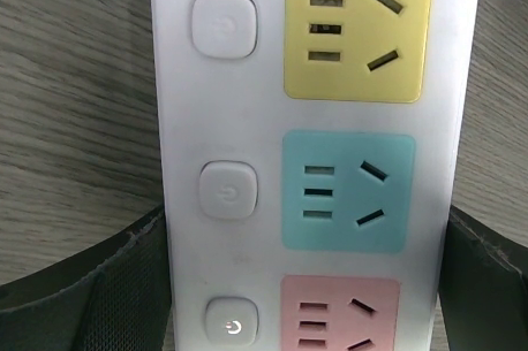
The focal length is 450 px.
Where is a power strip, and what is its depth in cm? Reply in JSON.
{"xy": [315, 0], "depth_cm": 10.4}
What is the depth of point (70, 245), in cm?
13.9
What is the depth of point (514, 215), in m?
0.242
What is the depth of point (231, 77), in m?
0.110
